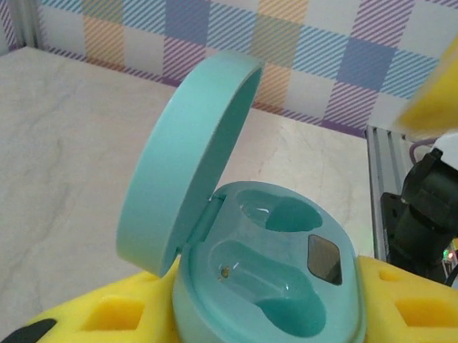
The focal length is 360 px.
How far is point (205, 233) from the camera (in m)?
0.08
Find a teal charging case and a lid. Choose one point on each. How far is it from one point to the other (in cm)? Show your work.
Teal charging case: pixel (267, 290), depth: about 7.2 cm
Lid: pixel (196, 131), depth: about 6.0 cm
Gap in the image plane: about 3.4 cm
Depth gap = 7.2 - 6.0 = 1.2 cm
Straight-line distance = sqrt(gap in the image plane^2 + depth gap^2) = sqrt(3.4^2 + 1.2^2) = 3.6 cm
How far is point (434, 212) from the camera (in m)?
0.38
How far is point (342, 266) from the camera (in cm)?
7.9
